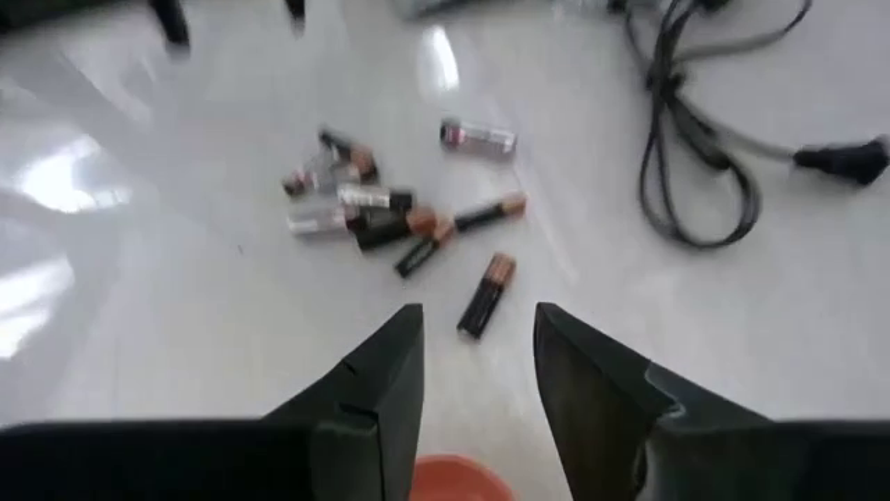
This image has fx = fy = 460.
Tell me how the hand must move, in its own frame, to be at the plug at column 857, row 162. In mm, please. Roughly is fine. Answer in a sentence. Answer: Measured from the fingertips in the gripper frame, the plug at column 857, row 162 lies 203 millimetres to the right, 17 millimetres up and 139 millimetres forward.
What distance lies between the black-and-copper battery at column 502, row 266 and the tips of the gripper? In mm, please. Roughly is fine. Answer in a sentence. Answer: The straight-line distance between the gripper tips and the black-and-copper battery at column 502, row 266 is 142 millimetres.
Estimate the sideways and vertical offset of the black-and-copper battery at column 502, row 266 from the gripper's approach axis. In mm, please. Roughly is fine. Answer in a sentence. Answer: The alignment correction needed for the black-and-copper battery at column 502, row 266 in the gripper's frame is 22 millimetres to the right and 40 millimetres down.
